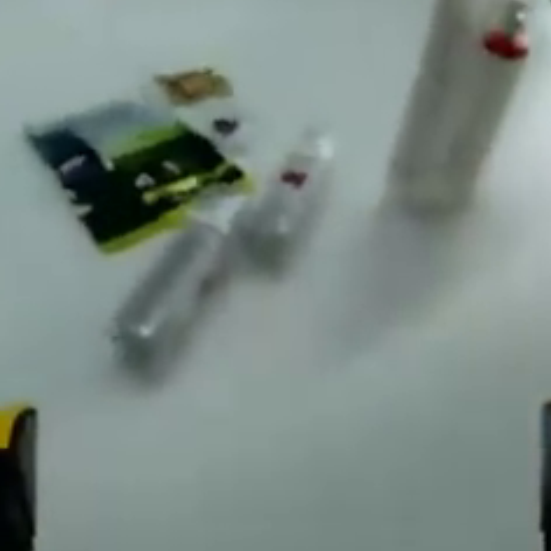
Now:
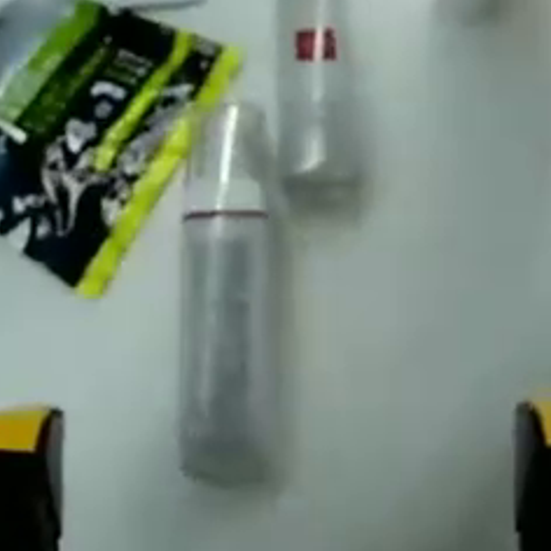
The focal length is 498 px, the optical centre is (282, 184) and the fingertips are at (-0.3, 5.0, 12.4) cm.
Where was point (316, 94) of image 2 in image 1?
[283, 199]
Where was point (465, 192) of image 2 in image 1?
[353, 291]
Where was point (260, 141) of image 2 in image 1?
[241, 218]
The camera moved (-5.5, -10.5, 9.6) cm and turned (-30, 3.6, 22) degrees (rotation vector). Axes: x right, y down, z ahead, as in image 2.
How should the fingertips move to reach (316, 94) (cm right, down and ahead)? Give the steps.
Same point in image 1: (283, 199)
Lens distortion: small
With the camera's turn undone = (283, 199) rotated by (30, -3.6, -22) degrees = (201, -72)
Parallax in y = -72 − 94 = -166 px
Pixels from centre = -72 − 184 = -256 px
Depth = (focal length × move down − pixels from centre × move ahead) ÷ parallax = (498 × (-10.5) − (-256) × 9.6) ÷ (-166) = (-5229 − (-2457.6)) ÷ (-166) = -2771.4 ÷ (-166) = 16.7 cm
Right of the camera = (x − centre x) × depth ÷ focal length = (316 − 282) × 16.7 ÷ 498 = 1.1 cm
Down from the camera = (y − centre y) × depth ÷ focal length = (94 − 184) × 16.7 ÷ 498 = -3.0 cm
Offset = (right, down, depth) − fingertips = (1.1, -3.0, 16.7) − (-0.3, 5.0, 12.4) = (1.4, -8.0, 4.3) cm
Between the fingers? no
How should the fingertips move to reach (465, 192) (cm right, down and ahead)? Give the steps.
Same point in image 1: (353, 291)
Lens distortion: small
With the camera's turn undone = (353, 291) rotated by (30, -3.6, -22) degrees = (308, 0)
Parallax in y = 0 − 192 = -192 px
Pixels from centre = 0 − 184 = -184 px
Depth = (focal length × move down − pixels from centre × move ahead) ÷ parallax = (498 × (-10.5) − (-184) × 9.6) ÷ (-192) = (-5229 − (-1766.4)) ÷ (-192) = -3462.6 ÷ (-192) = 18.0 cm
Right of the camera ≈ 7.0 cm
Down from the camera ≈ 0.3 cm
Offset = (right, down, depth) − fingertips = (7.0, 0.3, 18.0) − (-0.3, 5.0, 12.4) = (7.3, -4.7, 5.6) cm
Between the fingers? no
